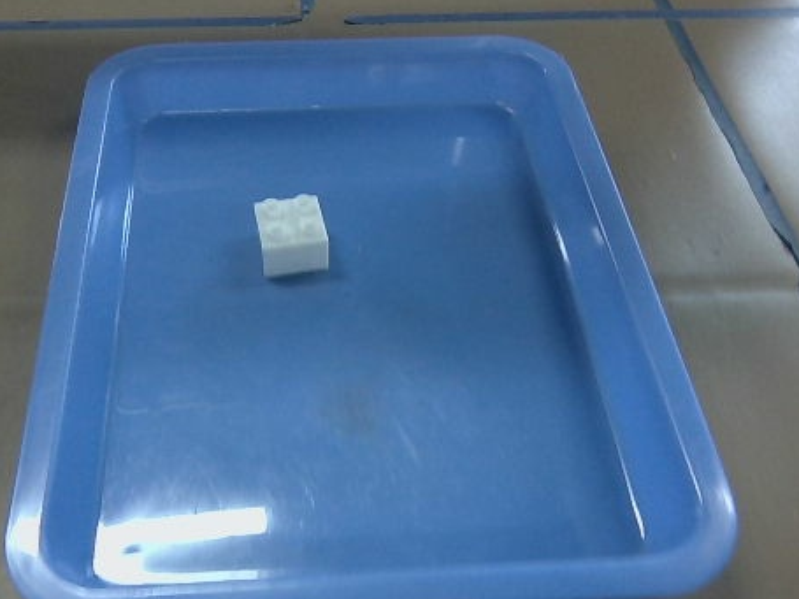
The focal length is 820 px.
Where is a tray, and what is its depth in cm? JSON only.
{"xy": [453, 415], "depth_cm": 35.5}
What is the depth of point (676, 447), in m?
0.312
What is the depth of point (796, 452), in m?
0.346
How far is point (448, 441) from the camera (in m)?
0.347
